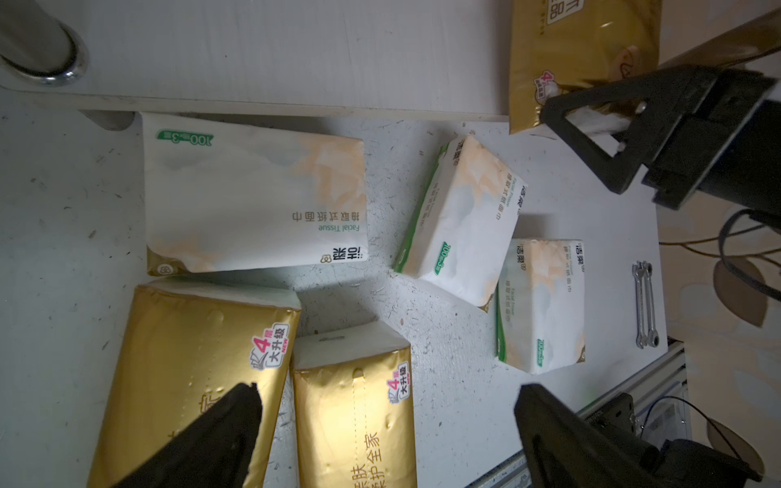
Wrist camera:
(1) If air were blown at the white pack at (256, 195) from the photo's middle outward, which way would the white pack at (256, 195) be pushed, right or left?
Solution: Left.
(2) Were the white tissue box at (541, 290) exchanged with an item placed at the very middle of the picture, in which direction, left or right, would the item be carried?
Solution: Right.
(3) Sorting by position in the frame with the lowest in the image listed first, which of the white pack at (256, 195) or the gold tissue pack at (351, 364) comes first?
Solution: The gold tissue pack.
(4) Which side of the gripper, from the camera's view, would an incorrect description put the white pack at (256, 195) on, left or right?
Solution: Right.
